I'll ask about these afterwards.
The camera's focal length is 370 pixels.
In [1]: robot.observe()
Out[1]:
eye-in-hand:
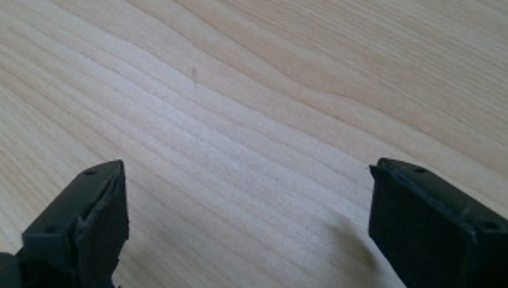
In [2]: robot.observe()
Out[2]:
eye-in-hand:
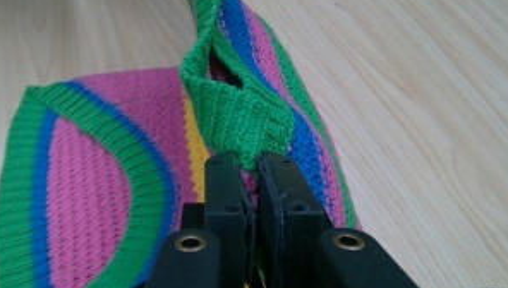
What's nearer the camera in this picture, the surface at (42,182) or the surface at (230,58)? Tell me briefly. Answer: The surface at (230,58).
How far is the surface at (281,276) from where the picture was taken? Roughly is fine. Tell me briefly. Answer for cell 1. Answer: Depth: 11cm.
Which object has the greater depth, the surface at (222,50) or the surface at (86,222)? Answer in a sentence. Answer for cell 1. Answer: That's the surface at (222,50).
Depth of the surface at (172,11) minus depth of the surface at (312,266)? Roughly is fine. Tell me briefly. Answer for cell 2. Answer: 20cm farther.
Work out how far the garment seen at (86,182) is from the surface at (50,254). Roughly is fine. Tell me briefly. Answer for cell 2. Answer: Roughly 4cm in a straight line.
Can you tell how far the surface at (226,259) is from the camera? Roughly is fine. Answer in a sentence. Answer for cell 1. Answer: The surface at (226,259) sits about 11cm away.
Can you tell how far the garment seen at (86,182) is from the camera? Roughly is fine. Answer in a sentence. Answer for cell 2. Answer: That's 18cm.
